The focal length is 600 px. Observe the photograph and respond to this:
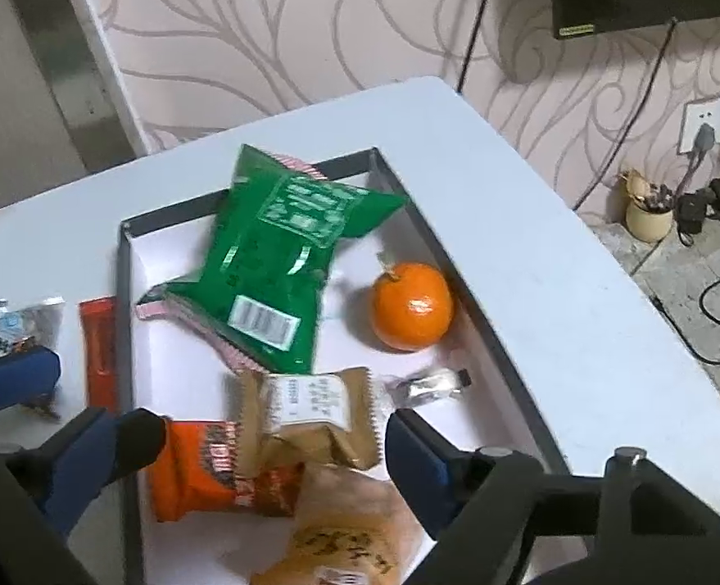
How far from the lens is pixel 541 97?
71.0cm

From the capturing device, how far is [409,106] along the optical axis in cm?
49.3

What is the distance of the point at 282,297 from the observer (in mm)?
291

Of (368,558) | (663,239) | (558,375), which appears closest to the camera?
(368,558)

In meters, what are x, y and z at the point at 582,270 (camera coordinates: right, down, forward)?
(0.131, -0.012, 0.341)

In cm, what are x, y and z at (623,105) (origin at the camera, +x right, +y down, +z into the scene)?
(36.4, -24.4, 74.7)

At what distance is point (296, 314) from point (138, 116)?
412 millimetres

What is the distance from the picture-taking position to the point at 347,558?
20.0cm

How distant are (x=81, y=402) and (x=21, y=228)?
0.220 metres

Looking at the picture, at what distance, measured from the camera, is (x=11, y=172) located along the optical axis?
1.769ft

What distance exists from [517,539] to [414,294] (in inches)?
8.68

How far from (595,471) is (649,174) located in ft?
2.373

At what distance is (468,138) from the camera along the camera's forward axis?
44.9 cm

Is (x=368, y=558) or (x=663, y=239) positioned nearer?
(x=368, y=558)

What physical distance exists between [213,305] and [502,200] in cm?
20.4

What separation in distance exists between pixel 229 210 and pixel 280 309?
61 mm

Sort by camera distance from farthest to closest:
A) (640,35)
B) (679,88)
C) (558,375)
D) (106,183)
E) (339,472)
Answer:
1. (679,88)
2. (640,35)
3. (106,183)
4. (558,375)
5. (339,472)

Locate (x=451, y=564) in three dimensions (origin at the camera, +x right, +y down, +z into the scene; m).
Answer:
(0.012, 0.032, 0.067)

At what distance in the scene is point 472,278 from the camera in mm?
349

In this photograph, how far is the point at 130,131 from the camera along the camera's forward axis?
0.559 m

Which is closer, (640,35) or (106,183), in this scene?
(106,183)

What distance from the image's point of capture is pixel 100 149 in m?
0.548

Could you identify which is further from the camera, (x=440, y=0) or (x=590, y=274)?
(x=440, y=0)
